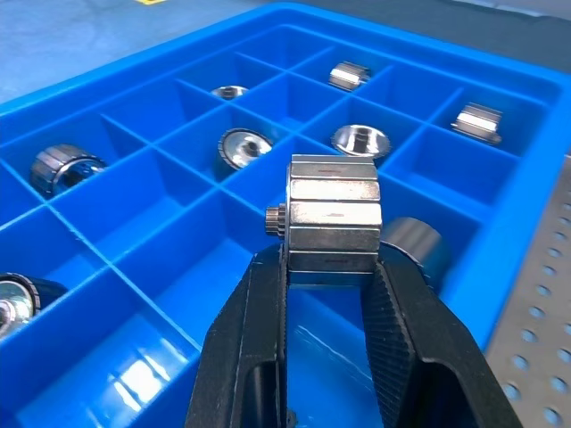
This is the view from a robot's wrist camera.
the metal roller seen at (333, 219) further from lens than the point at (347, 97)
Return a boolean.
false
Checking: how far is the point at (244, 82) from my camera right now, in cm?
26.4 centimetres
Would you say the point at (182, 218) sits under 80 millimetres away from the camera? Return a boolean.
false
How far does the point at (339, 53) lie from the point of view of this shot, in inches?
10.2 inches
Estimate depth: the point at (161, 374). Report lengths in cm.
14.7 centimetres
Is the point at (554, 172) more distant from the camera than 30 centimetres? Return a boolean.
false
